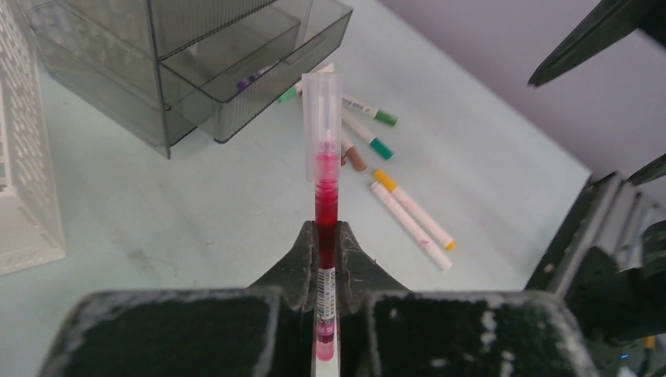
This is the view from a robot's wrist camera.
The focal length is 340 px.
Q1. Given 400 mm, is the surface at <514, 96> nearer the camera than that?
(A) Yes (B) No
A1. (B) No

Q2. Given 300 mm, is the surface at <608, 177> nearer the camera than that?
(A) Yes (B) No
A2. (B) No

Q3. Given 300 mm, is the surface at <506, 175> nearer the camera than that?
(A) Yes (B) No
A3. (B) No

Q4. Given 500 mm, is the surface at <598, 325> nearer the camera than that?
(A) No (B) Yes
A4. (B) Yes

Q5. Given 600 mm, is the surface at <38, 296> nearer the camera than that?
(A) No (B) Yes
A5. (B) Yes

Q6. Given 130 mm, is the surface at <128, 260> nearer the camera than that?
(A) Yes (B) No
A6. (B) No

